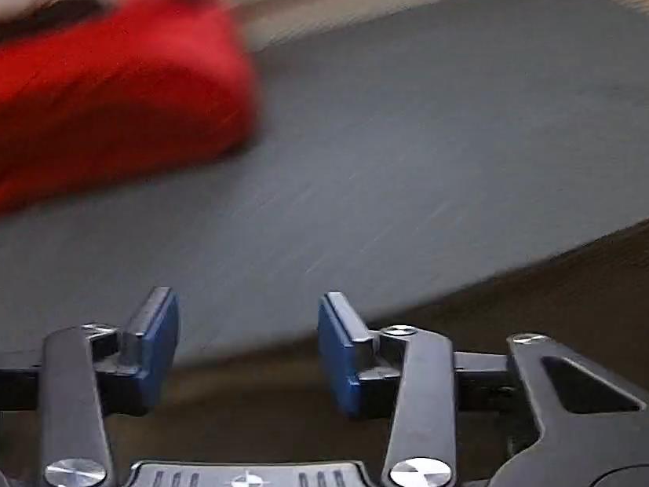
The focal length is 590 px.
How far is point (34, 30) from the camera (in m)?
0.917
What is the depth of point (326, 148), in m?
0.856
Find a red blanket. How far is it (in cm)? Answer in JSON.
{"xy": [147, 87], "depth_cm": 83.3}
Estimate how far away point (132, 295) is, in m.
0.680
